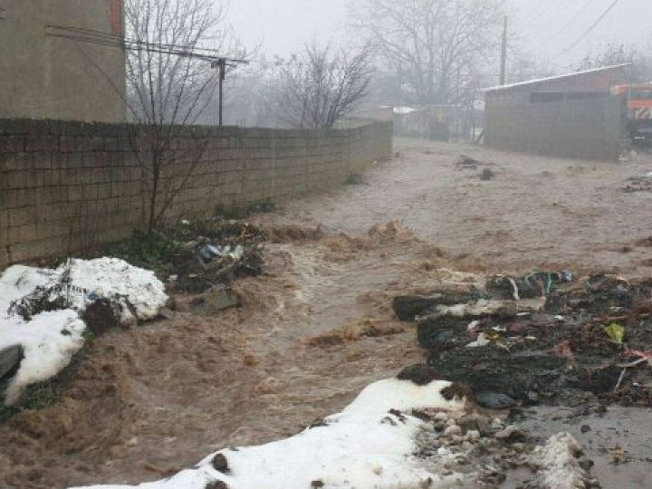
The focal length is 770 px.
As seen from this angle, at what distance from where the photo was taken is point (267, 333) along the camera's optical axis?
24.2ft

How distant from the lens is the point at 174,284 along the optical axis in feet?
27.5

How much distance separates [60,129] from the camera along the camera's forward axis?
8.23m

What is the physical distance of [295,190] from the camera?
54.0ft

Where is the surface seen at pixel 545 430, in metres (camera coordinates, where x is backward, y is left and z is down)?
(-4.58, -1.30, 1.10)

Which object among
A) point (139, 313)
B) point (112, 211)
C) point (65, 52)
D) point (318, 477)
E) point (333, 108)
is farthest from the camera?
point (333, 108)

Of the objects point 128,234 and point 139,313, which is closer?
point 139,313

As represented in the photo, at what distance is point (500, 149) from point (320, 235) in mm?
27191

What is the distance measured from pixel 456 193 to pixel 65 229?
39.1ft

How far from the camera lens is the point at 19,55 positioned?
10.5 metres

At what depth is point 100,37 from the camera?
1240 centimetres

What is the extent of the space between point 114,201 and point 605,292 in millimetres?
5673

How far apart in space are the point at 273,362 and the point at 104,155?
3.99m

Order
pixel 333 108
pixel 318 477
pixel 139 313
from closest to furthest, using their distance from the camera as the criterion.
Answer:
pixel 318 477 → pixel 139 313 → pixel 333 108

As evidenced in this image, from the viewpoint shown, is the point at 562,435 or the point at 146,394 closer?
the point at 562,435

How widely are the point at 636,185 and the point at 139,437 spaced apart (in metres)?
17.0

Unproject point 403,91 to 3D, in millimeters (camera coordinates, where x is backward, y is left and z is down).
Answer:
(-65484, -6572, -12960)

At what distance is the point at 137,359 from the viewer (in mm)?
6367

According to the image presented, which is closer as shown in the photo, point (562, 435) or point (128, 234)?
point (562, 435)

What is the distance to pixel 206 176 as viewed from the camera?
12.1m

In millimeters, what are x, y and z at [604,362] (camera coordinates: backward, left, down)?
(-5547, -1995, 847)

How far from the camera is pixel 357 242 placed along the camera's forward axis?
11.9 m

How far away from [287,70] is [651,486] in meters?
34.5
